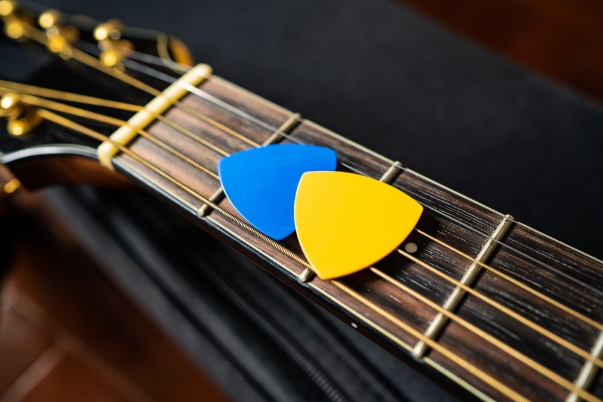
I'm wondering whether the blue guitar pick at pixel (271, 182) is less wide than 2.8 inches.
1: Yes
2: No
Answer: 1
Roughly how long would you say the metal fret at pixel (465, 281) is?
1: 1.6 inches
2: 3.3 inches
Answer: 1
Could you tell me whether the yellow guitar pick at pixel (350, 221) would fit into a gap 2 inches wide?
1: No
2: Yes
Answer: 2
